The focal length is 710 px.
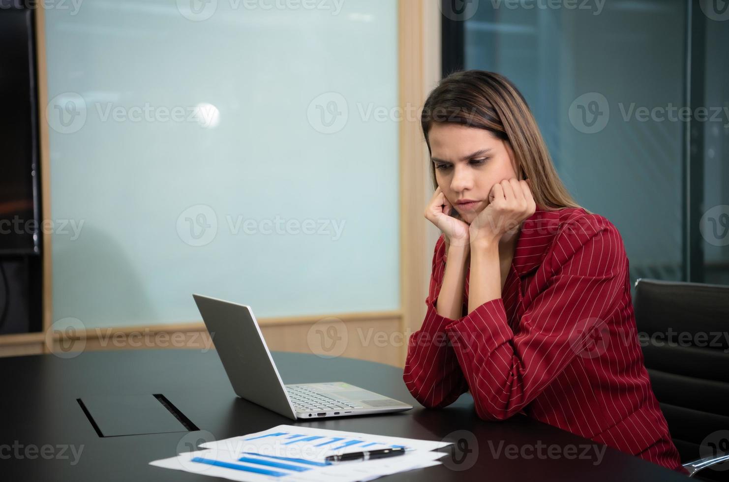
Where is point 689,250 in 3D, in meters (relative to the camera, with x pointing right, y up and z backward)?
(1.33, -0.04, -2.93)

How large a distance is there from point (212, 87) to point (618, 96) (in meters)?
1.87

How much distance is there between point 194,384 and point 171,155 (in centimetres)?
187

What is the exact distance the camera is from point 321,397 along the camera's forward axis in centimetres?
150

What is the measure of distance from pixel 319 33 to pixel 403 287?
55.7 inches

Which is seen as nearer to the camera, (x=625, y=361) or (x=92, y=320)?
(x=625, y=361)

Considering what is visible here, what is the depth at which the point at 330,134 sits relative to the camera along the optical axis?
372 centimetres

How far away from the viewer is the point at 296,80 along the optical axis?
3.64 m

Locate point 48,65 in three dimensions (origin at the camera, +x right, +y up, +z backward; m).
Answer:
(-1.40, 0.78, -3.16)

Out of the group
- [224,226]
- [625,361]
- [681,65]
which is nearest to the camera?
[625,361]

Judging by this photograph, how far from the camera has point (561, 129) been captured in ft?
11.3

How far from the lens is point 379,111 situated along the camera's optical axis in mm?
3836

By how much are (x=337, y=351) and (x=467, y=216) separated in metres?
2.21

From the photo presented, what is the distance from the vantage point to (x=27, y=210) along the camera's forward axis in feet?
10.2

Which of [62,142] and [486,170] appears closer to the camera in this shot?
[486,170]

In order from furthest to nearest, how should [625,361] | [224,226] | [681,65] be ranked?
[224,226]
[681,65]
[625,361]

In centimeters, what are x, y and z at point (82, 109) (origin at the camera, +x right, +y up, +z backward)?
(-127, 59, -321)

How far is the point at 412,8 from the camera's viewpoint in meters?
3.87

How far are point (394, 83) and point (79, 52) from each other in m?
1.58

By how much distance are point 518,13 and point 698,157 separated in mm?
1347

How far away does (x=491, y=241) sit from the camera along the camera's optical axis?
154 cm

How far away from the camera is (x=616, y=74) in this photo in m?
3.12

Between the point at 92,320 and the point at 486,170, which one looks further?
the point at 92,320
